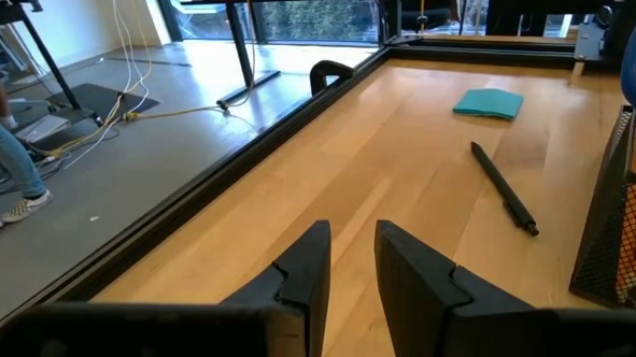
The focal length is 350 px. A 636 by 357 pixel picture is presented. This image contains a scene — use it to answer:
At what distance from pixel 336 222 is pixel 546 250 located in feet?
0.556

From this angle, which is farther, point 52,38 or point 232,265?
point 52,38

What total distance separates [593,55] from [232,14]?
2659mm

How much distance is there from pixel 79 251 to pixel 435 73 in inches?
68.41

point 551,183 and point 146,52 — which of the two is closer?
point 551,183

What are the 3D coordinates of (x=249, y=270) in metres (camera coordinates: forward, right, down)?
(0.285, -0.056, 0.075)

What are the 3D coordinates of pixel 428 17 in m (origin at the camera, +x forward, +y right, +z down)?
(2.414, 0.776, -1.124)

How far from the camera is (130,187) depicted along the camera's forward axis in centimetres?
201.2

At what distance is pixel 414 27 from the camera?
7.743 feet

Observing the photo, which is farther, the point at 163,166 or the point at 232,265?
the point at 163,166

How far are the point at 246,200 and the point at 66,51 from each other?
183.65 inches

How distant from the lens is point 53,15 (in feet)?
12.116

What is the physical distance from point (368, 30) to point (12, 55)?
350.6 cm

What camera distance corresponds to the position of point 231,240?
31.8 centimetres

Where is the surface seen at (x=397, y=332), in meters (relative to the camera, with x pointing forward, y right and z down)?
(0.082, 0.019, 0.037)

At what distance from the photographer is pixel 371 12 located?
3234mm

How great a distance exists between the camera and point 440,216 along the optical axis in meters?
0.309

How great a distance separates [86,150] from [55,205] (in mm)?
676

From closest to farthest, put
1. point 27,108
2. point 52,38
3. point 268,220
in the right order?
point 268,220
point 27,108
point 52,38

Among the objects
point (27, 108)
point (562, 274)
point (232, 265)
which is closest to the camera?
point (562, 274)

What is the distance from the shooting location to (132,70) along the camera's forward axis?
156.75 inches

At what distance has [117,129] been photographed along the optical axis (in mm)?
2719

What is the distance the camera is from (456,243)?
28.2cm
